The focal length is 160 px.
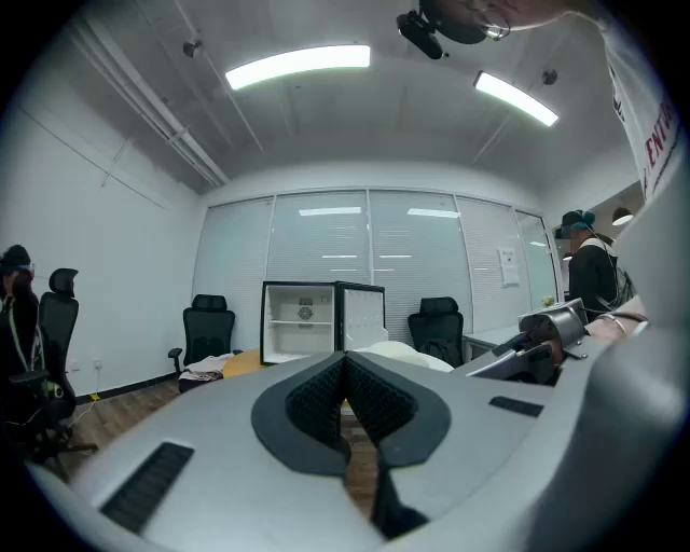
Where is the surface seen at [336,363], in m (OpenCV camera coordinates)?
(-0.005, 0.056, 0.094)

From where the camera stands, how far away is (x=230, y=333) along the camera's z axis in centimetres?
134.4

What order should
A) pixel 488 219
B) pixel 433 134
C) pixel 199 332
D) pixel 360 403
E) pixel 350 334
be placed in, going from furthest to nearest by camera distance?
pixel 433 134 > pixel 488 219 > pixel 199 332 > pixel 350 334 > pixel 360 403

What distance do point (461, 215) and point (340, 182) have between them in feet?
4.851

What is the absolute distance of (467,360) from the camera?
3.870 feet

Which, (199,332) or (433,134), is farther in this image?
(433,134)

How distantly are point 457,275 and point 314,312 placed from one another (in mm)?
1444

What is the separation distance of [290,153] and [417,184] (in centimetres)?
171.9

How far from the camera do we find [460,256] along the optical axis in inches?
59.36

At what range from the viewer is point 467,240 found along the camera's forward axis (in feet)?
5.053

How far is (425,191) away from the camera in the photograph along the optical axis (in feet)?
5.476

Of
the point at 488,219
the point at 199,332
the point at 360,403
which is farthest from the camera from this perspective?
the point at 488,219

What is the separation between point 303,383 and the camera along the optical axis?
67 millimetres

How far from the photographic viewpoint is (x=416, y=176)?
67.84 inches

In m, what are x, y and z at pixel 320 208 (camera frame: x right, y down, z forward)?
(-0.256, -0.709, 1.678)

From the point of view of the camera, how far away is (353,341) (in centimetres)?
77.5

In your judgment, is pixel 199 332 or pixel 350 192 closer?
pixel 199 332

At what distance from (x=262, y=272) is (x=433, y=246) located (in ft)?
5.812

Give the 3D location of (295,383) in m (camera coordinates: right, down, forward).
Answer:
(-0.023, 0.051, 0.066)

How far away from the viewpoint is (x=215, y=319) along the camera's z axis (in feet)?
4.235

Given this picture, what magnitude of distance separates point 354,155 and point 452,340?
2310mm

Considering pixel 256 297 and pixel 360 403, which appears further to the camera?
pixel 256 297

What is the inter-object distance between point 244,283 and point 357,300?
1301mm
